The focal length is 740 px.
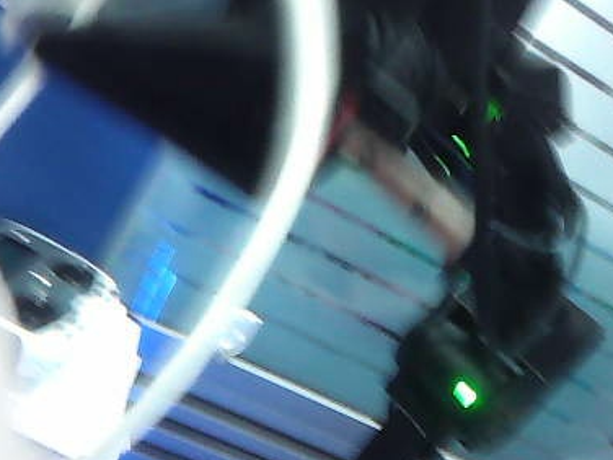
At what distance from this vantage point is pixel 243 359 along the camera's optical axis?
95.4 cm

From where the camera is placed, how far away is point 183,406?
966 millimetres

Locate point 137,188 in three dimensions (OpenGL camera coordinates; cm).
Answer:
(-19.3, 4.7, -83.7)

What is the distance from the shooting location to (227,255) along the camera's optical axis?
0.90 meters

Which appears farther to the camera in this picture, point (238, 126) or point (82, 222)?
point (82, 222)

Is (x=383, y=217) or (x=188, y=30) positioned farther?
(x=383, y=217)

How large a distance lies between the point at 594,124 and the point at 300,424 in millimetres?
529

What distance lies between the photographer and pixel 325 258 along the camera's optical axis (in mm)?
901

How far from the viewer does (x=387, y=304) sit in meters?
0.94

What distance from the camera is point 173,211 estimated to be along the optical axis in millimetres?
868

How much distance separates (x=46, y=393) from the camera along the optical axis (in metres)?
0.67

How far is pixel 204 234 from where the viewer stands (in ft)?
2.91

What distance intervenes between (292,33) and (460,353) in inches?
13.68

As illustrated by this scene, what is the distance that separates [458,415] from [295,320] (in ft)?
1.53

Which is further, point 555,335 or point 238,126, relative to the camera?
point 555,335

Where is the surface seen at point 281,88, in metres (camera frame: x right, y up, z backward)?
(-0.007, 0.038, -0.196)

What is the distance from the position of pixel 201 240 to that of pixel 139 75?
71.4 centimetres
